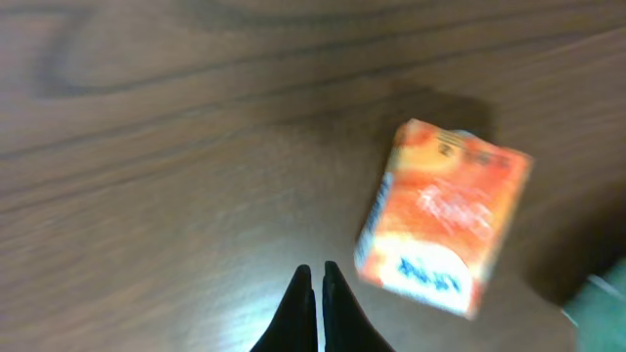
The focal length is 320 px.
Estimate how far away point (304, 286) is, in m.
0.076
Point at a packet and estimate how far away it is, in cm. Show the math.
Pixel: (433, 233)
Endpoints: (409, 296), (469, 134)
Size in the image = √((469 − 409)² + (296 − 134)²) = 173 px
Physical size ≈ 7.4 cm
Depth = focal length × physical size ÷ size in the image = 320 × 7.4 ÷ 173 = 13.7 cm
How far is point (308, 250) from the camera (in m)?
0.170
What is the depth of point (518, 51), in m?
0.156
